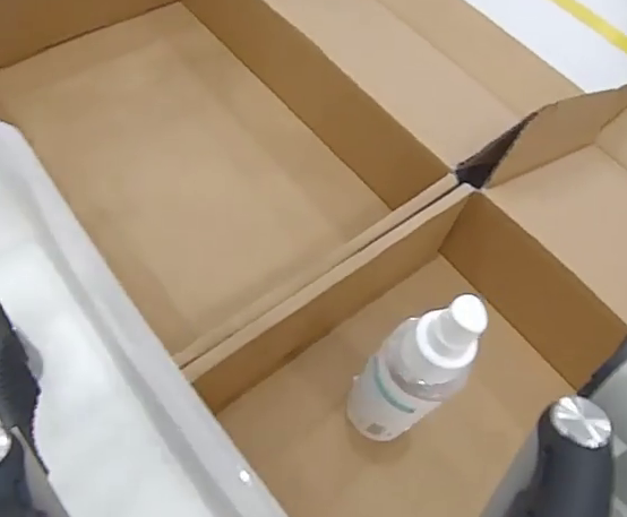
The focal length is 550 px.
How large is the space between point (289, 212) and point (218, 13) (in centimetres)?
19.5

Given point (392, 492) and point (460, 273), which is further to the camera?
point (460, 273)

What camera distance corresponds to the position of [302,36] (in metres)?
0.39

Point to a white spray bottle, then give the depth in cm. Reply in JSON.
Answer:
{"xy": [414, 367], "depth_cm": 22.8}

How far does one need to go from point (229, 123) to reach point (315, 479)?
0.871ft

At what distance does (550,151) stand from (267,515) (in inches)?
12.09

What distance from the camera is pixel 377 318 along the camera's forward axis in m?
0.35

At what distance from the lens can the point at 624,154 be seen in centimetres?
45.4

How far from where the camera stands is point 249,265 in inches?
14.07

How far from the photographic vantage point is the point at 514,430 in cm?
32.4

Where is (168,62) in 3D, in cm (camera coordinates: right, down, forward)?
(-12.4, -16.1, 44.3)

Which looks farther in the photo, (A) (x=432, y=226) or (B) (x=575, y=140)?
(B) (x=575, y=140)

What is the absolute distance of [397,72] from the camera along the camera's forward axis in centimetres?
41.2

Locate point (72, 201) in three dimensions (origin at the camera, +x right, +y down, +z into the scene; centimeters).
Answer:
(-16.7, -3.8, 36.5)

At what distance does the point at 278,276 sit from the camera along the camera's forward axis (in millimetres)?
355

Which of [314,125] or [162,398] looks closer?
[162,398]

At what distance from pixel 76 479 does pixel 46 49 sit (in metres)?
0.34

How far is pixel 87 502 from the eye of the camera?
0.904 ft
